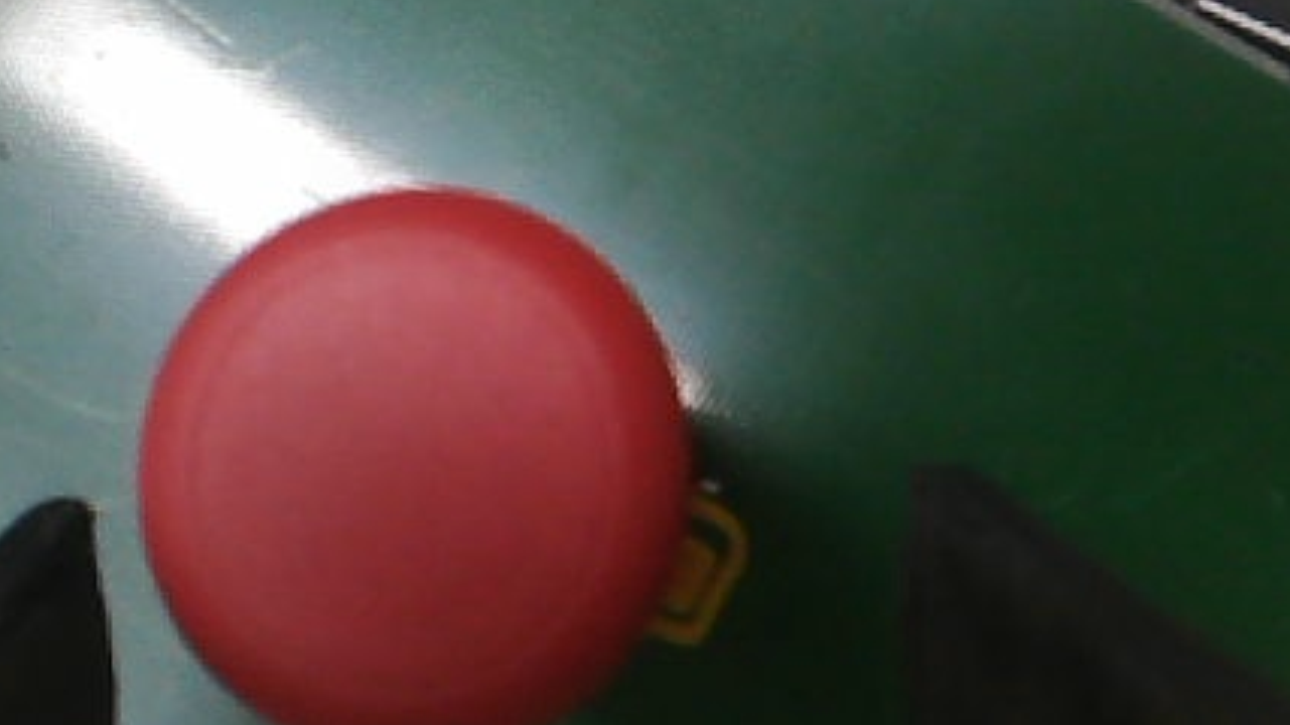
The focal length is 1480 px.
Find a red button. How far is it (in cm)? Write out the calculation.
Position in the image: (415, 439)
Edges: (143, 477), (687, 477)
Span in pixels = 687 - 143 = 544 px
True span ≈ 3.9 cm
Depth = focal length · true span / span in pixels = 1480 · 3.9 / 544 = 10.6 cm
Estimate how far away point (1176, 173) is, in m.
0.17
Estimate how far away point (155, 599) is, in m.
0.17
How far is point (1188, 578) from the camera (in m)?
0.16
